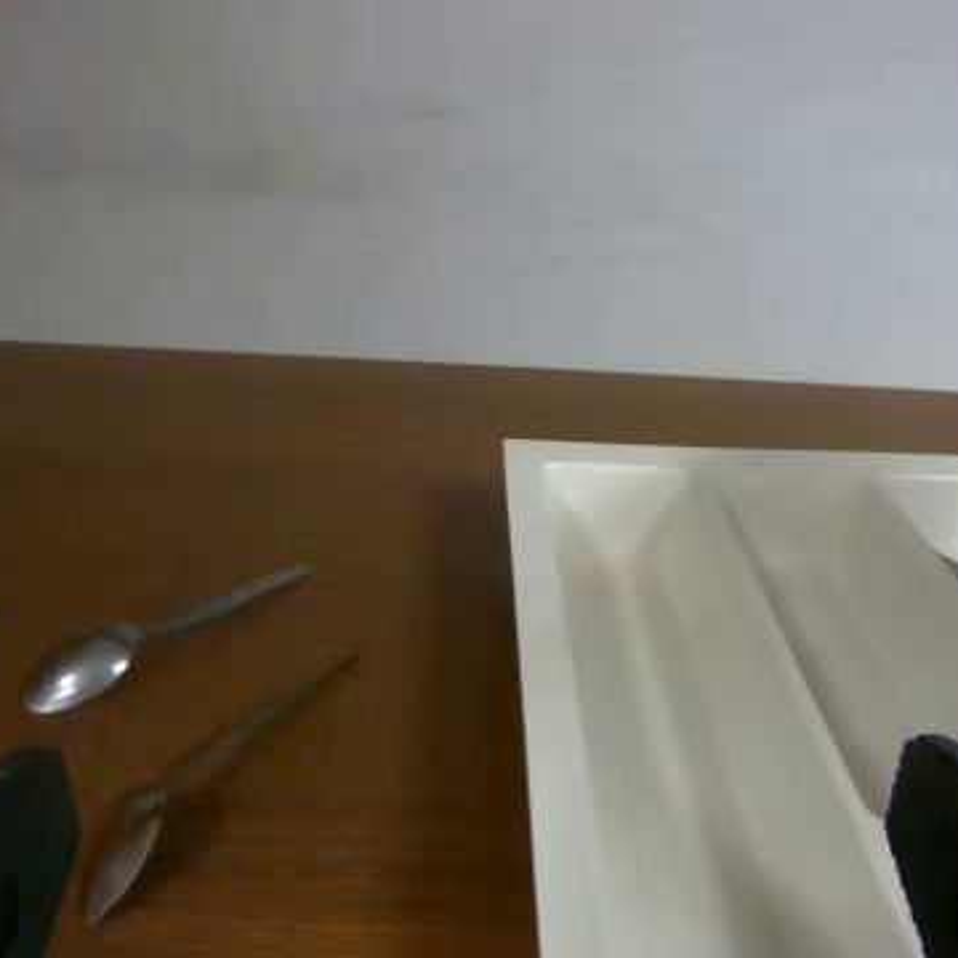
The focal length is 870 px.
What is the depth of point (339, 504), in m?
0.456
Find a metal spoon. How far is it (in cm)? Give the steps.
Pixel: (75, 674)
Edge pixels: (21, 699), (269, 575)
Size in pixels = sqrt((269 - 21)**2 + (699 - 575)**2) = 277 px
Real size ~ 10.9 cm
Depth = focal length * real size / size in pixels = 870 * 10.9 / 277 = 34.2 cm
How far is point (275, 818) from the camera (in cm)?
28.9
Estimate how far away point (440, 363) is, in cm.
61.7
